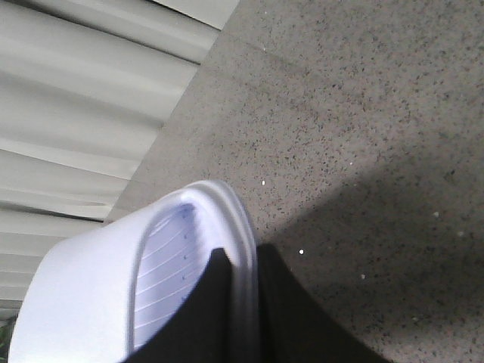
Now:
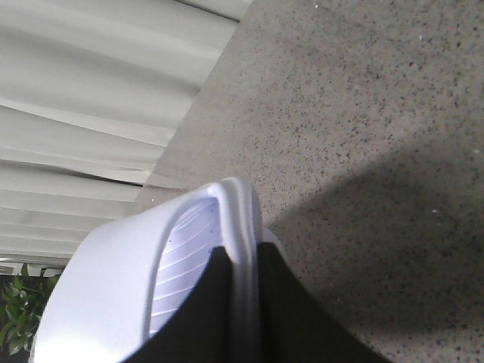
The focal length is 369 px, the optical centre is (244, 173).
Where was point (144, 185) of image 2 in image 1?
[104, 220]
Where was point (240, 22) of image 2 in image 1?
[200, 64]
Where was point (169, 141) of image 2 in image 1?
[132, 174]
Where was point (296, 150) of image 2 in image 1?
[253, 160]
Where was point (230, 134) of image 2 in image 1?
[194, 157]
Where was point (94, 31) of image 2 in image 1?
[66, 70]
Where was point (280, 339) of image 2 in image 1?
on the gripper
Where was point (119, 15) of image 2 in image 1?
[92, 56]
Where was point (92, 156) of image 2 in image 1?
[54, 190]
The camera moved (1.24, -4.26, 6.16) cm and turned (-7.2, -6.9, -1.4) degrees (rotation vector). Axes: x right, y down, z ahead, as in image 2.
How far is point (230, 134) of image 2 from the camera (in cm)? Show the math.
In image 1: (194, 157)
Lens distortion: small
Without the rotation = (194, 157) rotated by (7.2, 6.9, 1.4) degrees = (239, 110)
Shift in y = 110 - 134 = -24 px
Pixels from centre = 110 - 173 = -63 px
Depth = (focal length · move down - pixels from centre · move ahead) / shift = (369 · (-4.26) - (-63) · 6.16) / (-24) = (-1571.94 - (-388.08)) / (-24) = -1183.86 / (-24) = 49.3 cm
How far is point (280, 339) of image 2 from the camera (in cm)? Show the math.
In image 1: it moves with the camera, so can't triangulate
Depth by eye ≈ 6.8 cm
